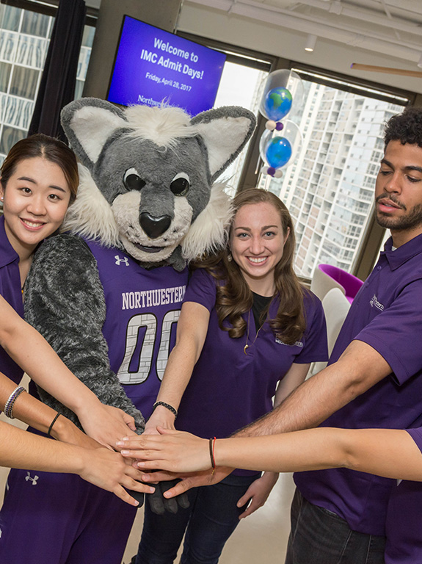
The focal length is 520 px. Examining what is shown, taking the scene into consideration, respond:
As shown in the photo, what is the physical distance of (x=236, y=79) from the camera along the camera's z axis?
20.7 ft

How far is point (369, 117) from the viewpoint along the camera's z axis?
269 inches

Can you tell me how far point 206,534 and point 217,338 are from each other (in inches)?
27.4

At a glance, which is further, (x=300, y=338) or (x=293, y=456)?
(x=300, y=338)

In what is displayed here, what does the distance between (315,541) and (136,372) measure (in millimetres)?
747

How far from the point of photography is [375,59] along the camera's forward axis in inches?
251

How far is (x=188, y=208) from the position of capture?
160 cm

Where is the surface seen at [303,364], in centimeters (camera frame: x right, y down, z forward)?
(32, 28, 181)

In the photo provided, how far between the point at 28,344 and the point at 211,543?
0.99 metres

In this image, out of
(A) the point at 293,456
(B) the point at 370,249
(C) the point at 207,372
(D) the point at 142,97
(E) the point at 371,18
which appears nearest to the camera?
(A) the point at 293,456

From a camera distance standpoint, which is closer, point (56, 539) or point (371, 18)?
point (56, 539)

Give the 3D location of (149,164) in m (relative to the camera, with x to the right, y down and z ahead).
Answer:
(-0.18, -0.35, 1.55)

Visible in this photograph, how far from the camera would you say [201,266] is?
174 cm

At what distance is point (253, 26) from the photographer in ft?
19.7

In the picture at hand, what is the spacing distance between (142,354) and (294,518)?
2.51ft

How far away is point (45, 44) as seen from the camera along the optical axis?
5.79 m

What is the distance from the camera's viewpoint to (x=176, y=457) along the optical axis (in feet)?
4.35

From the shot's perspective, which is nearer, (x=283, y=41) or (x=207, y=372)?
(x=207, y=372)

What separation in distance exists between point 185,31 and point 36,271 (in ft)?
17.1

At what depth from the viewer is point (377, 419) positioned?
60.4 inches

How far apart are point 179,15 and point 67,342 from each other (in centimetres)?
476

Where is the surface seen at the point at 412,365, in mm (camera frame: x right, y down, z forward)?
(528, 218, 1373)

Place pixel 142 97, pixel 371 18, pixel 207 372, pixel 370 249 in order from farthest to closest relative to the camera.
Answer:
1. pixel 370 249
2. pixel 371 18
3. pixel 142 97
4. pixel 207 372
